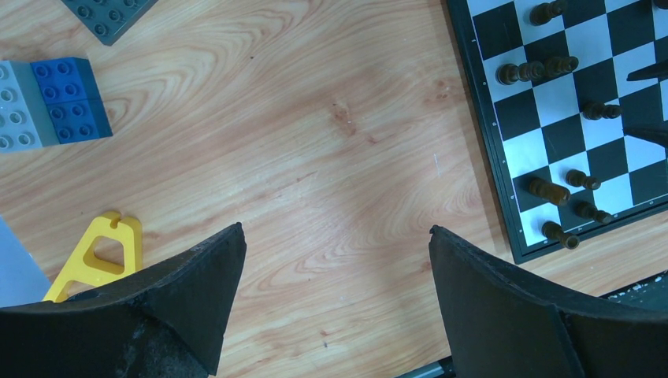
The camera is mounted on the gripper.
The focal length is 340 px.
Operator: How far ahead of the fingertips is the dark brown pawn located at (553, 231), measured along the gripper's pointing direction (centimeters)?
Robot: ~8.7 centimeters
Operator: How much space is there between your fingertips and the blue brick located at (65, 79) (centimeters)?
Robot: ~26.5 centimeters
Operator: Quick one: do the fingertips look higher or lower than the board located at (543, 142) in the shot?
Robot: lower
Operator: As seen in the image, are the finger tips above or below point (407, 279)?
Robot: above
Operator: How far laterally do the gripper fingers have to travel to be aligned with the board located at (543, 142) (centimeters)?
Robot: right: 18.2 centimeters
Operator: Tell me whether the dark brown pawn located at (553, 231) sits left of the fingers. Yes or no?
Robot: no
